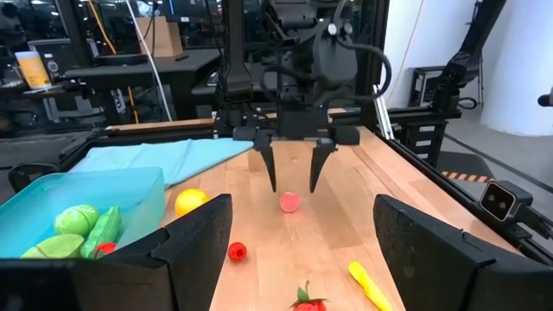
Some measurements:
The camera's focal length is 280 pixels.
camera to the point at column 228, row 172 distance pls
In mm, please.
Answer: Roughly 568 mm.
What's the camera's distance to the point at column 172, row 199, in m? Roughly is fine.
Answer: Looks like 0.49 m.
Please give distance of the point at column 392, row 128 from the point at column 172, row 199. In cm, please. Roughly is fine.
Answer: Looks like 62 cm.
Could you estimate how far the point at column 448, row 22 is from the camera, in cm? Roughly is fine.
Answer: The camera is 308 cm from the point at column 448, row 22.
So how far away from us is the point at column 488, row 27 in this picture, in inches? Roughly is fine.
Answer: Approximately 26 in.
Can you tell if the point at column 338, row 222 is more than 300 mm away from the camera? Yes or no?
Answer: Yes
